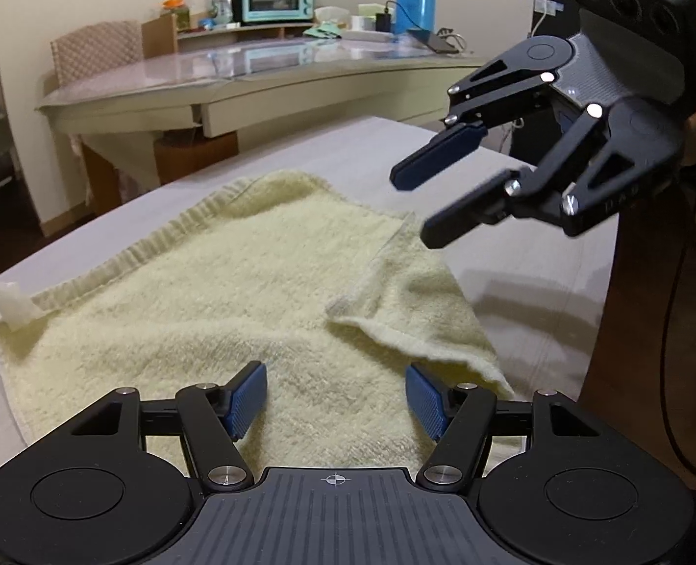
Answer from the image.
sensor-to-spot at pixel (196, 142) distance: 14.3 inches.
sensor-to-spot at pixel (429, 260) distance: 8.5 inches.
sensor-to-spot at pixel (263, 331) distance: 6.8 inches.
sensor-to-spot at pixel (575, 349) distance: 7.3 inches.
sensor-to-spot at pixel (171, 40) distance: 43.5 inches.
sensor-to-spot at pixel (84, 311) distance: 7.1 inches.
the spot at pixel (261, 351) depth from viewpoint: 6.4 inches.
